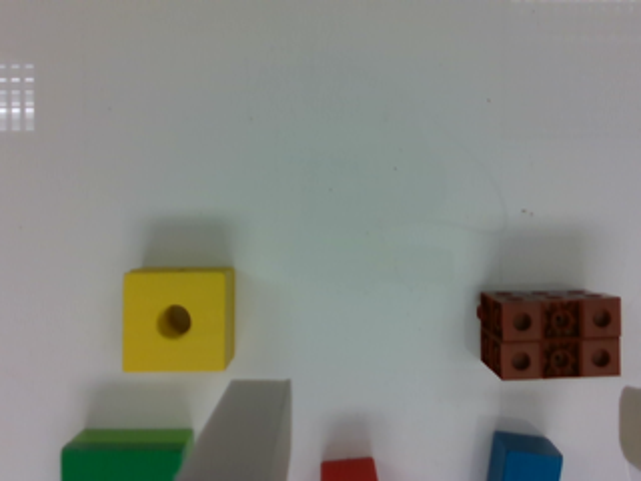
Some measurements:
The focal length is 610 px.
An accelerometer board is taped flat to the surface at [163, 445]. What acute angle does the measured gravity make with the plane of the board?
1 degree
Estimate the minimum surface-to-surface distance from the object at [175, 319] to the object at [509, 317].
12.7 cm
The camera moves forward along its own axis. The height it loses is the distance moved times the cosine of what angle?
2 degrees
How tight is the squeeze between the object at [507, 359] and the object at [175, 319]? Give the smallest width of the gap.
12.7 cm
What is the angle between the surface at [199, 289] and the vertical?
89 degrees
